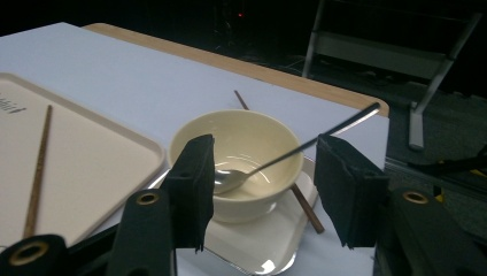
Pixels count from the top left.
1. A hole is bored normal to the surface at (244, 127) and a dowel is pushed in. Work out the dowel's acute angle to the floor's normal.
Roughly 68°
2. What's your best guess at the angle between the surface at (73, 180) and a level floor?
Roughly 1°
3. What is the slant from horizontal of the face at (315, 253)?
Roughly 0°
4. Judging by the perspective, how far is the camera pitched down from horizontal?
Roughly 41°
